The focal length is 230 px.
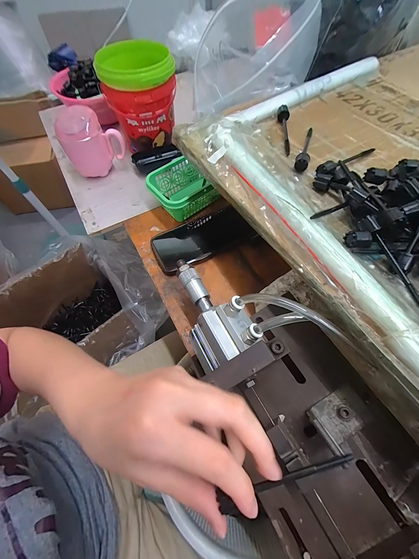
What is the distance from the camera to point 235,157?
259 mm

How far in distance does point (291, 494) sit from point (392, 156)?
376 mm

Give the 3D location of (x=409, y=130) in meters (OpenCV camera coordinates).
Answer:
(0.256, -0.192, 0.293)

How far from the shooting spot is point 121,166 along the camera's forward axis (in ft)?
1.598

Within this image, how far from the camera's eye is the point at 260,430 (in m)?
0.136

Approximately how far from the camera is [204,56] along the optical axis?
401 millimetres

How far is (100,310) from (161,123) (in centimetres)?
65.6

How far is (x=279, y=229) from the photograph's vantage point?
21.7cm

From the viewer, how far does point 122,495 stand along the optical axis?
1.047 feet

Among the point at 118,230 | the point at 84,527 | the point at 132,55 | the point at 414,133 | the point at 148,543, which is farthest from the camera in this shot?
the point at 118,230

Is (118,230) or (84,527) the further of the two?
(118,230)

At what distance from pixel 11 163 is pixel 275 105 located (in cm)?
139.0

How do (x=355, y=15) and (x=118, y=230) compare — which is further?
(x=118, y=230)

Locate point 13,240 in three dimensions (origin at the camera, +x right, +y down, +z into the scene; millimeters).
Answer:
(-1240, -246, 1441)

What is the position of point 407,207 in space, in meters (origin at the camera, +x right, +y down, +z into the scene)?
(0.164, -0.060, 0.189)

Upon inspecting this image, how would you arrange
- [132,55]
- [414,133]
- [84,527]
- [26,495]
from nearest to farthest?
[26,495] < [84,527] < [414,133] < [132,55]

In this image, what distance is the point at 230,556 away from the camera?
337mm

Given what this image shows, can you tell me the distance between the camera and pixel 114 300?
33.65 inches

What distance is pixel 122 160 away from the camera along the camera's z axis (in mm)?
483

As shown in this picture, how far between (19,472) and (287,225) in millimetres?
328

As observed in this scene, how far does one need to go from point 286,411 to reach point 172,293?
0.681ft

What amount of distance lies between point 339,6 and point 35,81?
143.1 centimetres

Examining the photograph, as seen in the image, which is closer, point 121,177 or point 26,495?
point 26,495
